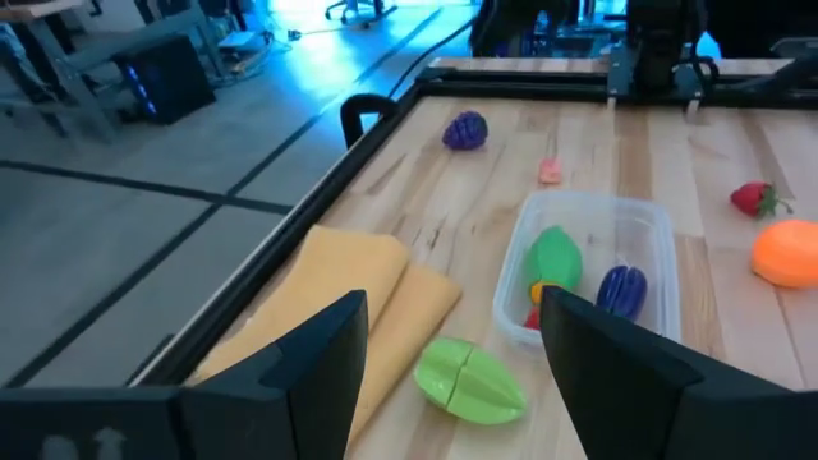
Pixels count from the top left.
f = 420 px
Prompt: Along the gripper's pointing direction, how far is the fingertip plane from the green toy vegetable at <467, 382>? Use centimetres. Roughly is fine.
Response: About 13 centimetres

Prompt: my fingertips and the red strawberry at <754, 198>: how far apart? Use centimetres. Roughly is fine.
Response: About 44 centimetres

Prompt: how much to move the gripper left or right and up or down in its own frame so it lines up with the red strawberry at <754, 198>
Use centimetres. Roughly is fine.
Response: 32 centimetres right / 5 centimetres down

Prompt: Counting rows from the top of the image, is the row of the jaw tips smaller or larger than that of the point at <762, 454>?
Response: Smaller

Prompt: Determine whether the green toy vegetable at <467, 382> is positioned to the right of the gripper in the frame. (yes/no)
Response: Yes

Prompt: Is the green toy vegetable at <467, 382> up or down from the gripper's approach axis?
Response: Down

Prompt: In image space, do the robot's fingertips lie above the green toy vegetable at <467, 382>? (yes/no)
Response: Yes

